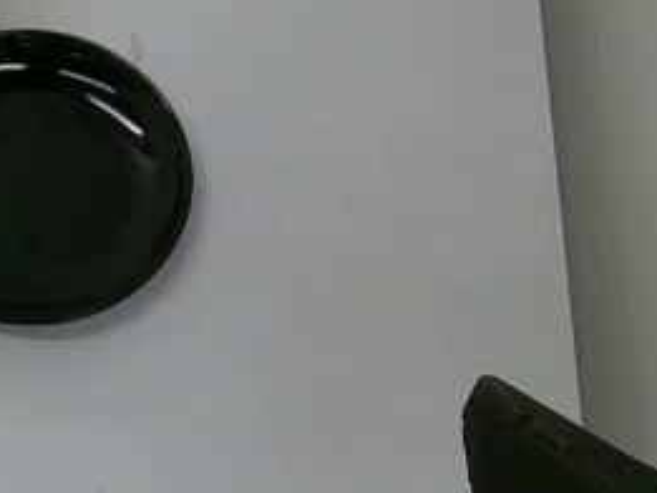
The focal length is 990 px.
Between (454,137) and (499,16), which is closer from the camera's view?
(454,137)

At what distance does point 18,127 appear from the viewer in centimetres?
45.2

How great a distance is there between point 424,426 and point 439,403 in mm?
14

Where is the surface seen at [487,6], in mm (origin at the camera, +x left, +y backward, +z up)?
(-87, -571, 135)

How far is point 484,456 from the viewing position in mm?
139

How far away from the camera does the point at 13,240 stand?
435mm

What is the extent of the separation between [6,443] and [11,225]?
0.323 feet

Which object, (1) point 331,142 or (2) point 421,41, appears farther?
(2) point 421,41

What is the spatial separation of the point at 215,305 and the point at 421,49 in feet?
0.623

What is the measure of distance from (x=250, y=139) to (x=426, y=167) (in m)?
0.094

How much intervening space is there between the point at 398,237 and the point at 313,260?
4.7 centimetres

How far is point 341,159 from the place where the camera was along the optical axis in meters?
0.510

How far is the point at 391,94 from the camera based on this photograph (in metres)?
0.533

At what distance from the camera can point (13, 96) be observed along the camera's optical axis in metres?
0.456

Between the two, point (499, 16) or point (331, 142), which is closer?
point (331, 142)

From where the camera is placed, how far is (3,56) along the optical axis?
456 mm

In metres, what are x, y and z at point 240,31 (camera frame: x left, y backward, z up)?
(0.047, -0.520, 0.113)

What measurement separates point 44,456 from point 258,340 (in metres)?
0.112

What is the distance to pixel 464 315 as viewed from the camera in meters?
0.499

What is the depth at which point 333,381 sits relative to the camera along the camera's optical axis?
0.468m

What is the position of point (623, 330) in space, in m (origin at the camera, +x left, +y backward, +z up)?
(-0.145, -0.509, -0.042)
